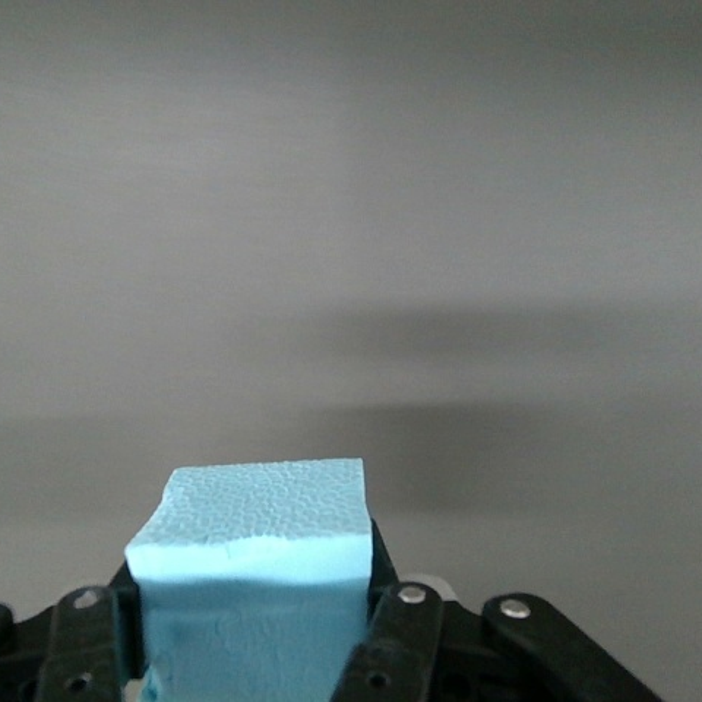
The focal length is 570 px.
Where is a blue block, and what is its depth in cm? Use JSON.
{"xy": [249, 563], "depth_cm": 12.5}
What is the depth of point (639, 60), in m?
0.301
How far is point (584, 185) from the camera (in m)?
0.315
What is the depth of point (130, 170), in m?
0.321
